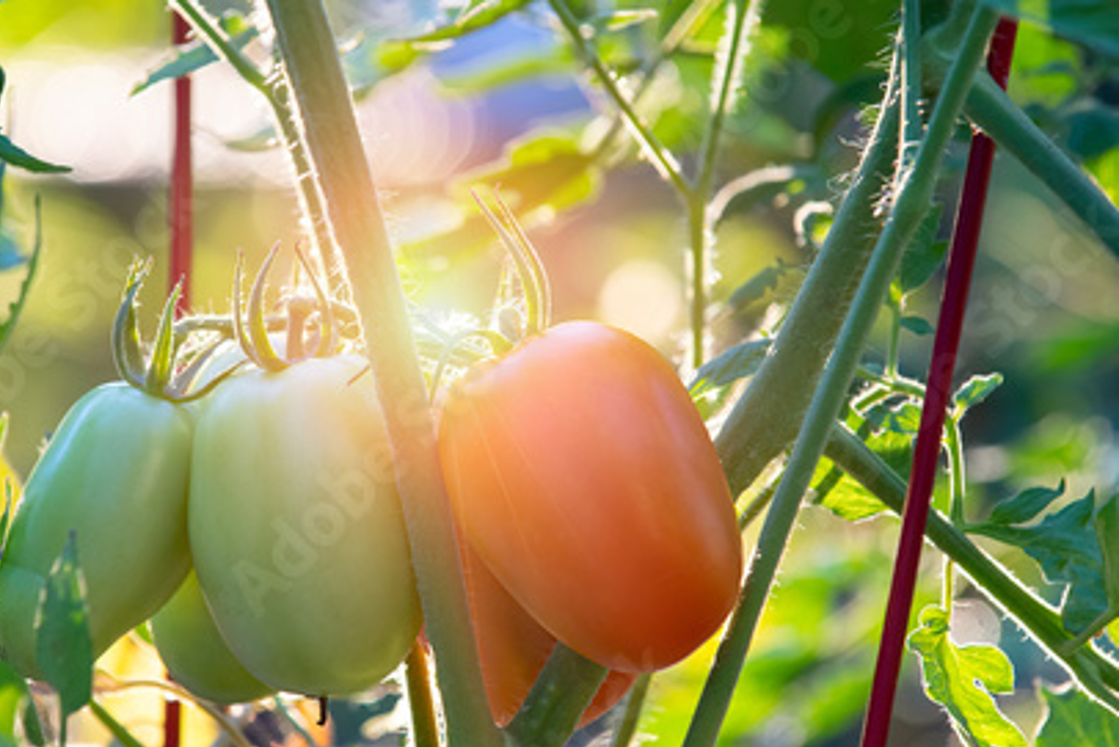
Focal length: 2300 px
spatial distance the unripe tomato at column 593, row 494 to the cluster of tomatoes at column 332, row 527:
54 millimetres
measured distance the plant stem at column 811, row 442 to the spot at pixel column 365, row 571:
95 millimetres
d(the green tomato at column 301, row 527, the red metal stake at column 916, row 492):
133 millimetres
the cluster of tomatoes at column 332, row 527 camera depth:
466 millimetres
depth reading for the unripe tomato at column 593, row 494:
469 millimetres
the spot at pixel column 100, row 508 to the spot at pixel column 530, row 392 straight line:
91 millimetres
